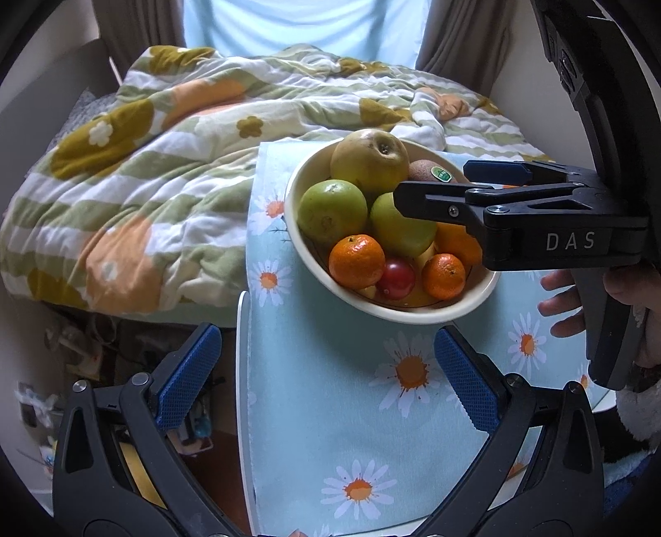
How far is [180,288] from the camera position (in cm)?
40.4

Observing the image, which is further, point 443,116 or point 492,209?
point 443,116

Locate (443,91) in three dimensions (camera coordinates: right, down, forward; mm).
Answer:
(507, -708, 871)

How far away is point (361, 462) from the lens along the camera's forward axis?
131 mm

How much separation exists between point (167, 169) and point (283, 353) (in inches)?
21.41

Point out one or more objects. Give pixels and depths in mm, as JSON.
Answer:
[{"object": "daisy-print blue tablecloth", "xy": [330, 434], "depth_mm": 141}]

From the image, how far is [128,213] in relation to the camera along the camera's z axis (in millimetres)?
437

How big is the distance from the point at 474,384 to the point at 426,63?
5.198 ft

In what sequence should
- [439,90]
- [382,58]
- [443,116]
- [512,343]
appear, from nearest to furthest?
[512,343]
[443,116]
[439,90]
[382,58]

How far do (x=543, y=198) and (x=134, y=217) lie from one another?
62.9cm

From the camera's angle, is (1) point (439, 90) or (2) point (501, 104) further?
(2) point (501, 104)

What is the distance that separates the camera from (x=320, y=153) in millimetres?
226

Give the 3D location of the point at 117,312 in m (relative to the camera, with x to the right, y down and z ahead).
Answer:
(-0.452, 0.129, 0.395)

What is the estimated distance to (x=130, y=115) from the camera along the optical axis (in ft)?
1.461

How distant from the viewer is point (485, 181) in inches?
6.62

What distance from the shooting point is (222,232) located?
1.336 feet

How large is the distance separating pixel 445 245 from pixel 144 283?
1.593 ft

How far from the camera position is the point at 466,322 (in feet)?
0.626
